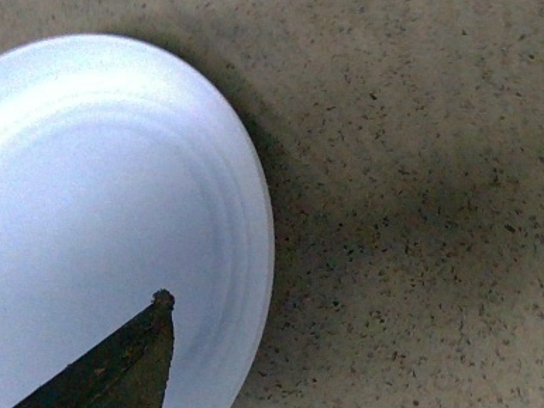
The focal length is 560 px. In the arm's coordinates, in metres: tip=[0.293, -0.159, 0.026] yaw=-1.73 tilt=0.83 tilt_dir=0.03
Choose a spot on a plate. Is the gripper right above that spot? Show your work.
Plate: at (85, 176)
Spot straight below the gripper: (438, 340)
Gap right in the picture ≈ -0.170 m
Gap up in the picture ≈ 0.077 m
Picture right, in the arm's axes = (cos(yaw), sin(yaw)) = (cos(-1.73), sin(-1.73)) = (-0.159, -0.987)
Picture up, in the arm's axes = (-sin(yaw), cos(yaw)) = (0.987, -0.159)
Move = gap right · picture right + gap up · picture up = -0.170 · (-0.159, -0.987) + 0.077 · (0.987, -0.159) = (0.103, 0.156) m
New position = tip + move = (0.293, -0.159) + (0.103, 0.156) = (0.396, -0.003) m
Length of the move = √(0.103² + 0.156²) = 0.187 m
Lined up (within 0.02 m)? 0.187 ≥ 0.02, so no
